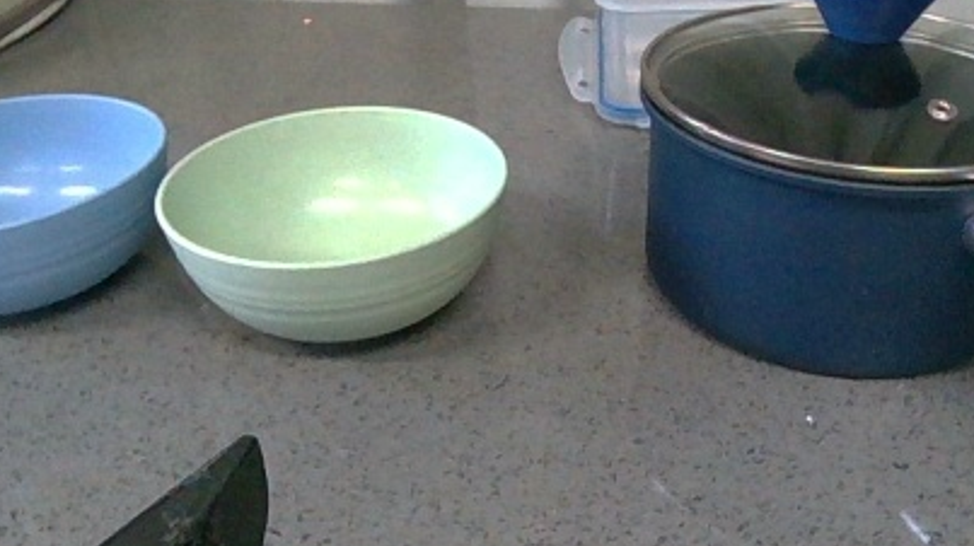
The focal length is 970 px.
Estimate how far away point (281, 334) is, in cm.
34.6
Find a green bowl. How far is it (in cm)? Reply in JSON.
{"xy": [329, 223], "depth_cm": 42.5}
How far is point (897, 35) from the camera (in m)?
0.355
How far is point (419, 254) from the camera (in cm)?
33.0
